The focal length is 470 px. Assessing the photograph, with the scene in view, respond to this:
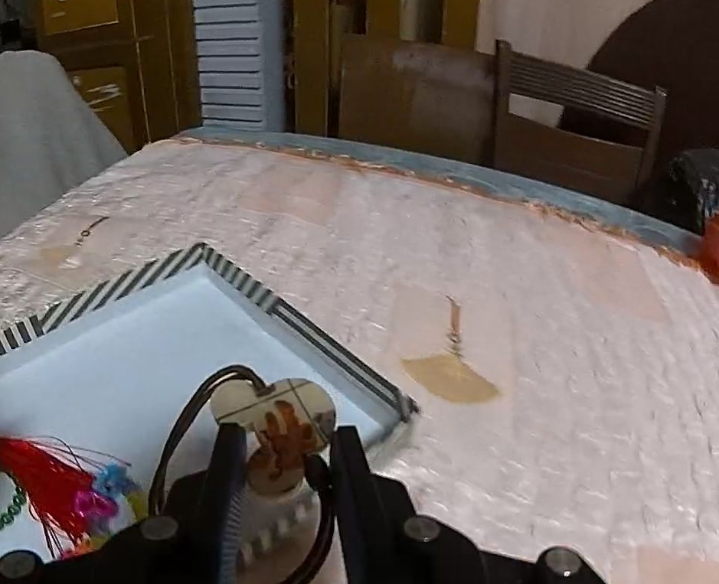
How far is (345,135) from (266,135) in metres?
0.422

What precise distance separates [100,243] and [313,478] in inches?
16.04

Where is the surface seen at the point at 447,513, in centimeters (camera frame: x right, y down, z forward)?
(5.3, 12.3, 24.1)

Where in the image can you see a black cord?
(174,435)

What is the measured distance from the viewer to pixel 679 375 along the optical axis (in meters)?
0.348

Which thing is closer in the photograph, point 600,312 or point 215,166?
point 600,312

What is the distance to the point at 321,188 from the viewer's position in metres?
0.548

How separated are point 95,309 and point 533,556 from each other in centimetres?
34.4

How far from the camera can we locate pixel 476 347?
35.5 centimetres

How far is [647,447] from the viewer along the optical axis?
0.286 m

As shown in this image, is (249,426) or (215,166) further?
(215,166)

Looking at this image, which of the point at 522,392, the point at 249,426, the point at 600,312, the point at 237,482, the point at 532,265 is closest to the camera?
the point at 237,482

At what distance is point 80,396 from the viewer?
27.1cm

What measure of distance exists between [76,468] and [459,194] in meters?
0.501

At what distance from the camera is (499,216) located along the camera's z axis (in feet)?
1.739

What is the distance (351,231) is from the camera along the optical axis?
18.69 inches

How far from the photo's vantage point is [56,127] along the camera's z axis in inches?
30.58

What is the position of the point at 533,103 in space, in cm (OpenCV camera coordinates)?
(41.1, -42.8, 96.7)
